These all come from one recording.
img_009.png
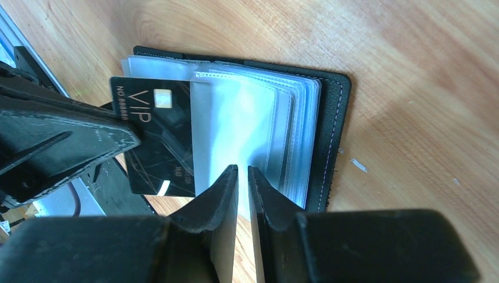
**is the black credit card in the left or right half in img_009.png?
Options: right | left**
left

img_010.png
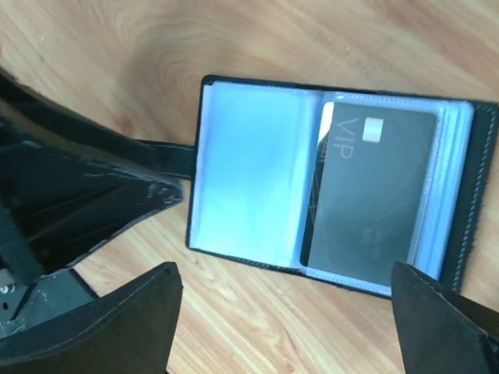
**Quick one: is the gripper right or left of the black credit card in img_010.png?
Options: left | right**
left

